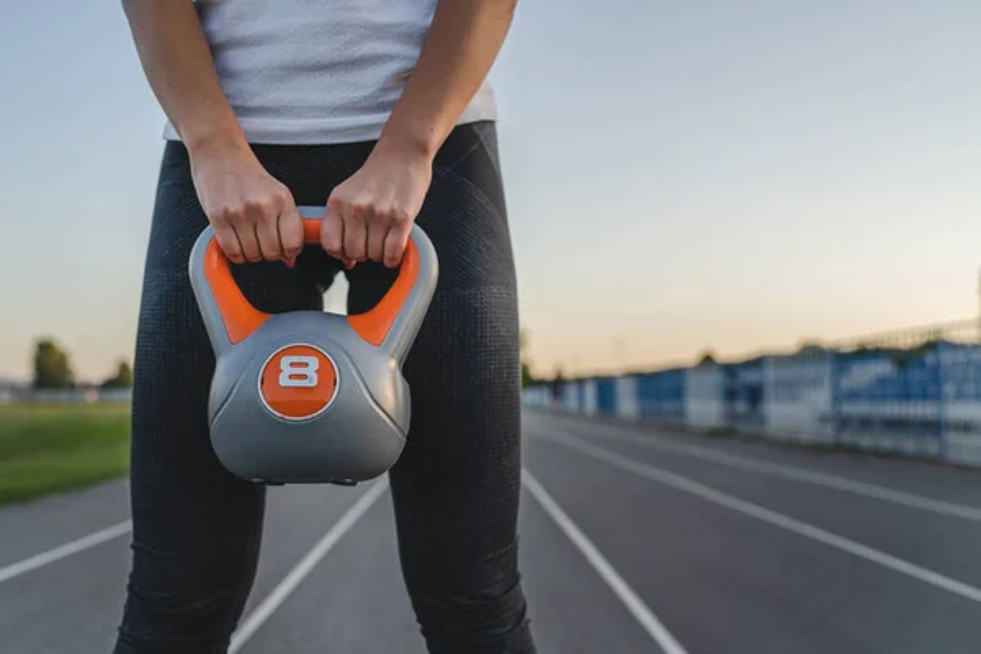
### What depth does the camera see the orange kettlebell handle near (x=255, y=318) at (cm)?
Approximately 116.0cm.

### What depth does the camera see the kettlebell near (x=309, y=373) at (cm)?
Approximately 110.1cm.

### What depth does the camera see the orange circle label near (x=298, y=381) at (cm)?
Approximately 109.8cm.

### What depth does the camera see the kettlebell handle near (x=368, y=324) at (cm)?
Approximately 114.4cm.

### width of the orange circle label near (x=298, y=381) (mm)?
That'd be about 68mm.

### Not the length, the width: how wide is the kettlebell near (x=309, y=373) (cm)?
Best guess: 25.4cm.

